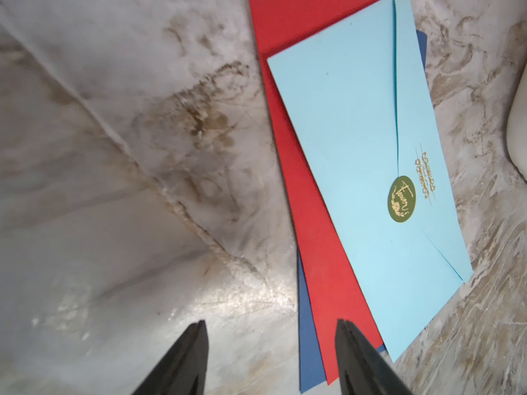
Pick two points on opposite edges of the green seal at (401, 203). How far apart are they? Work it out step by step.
Actual size ≈ 3.3 cm
Edge pixels: (401, 176), (401, 222)
Size in pixels = 222 − 176 = 46 px
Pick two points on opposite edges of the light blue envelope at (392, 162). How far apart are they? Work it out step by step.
Actual size ≈ 23.5 cm
Edge pixels: (336, 23), (448, 300)
Size in pixels = √((448 − 336)² + (300 − 23)²) = 299 px
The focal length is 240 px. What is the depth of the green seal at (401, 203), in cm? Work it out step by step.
Depth = focal length × actual size / size in pixels = 240 × 3.3 / 46 = 17.2 cm
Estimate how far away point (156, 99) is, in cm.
10.5
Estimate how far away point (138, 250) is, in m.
0.107
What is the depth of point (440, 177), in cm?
19.6
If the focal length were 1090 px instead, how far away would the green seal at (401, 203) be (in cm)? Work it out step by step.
Depth = focal length × actual size / size in pixels = 1090 × 3.3 / 46 = 78.2 cm
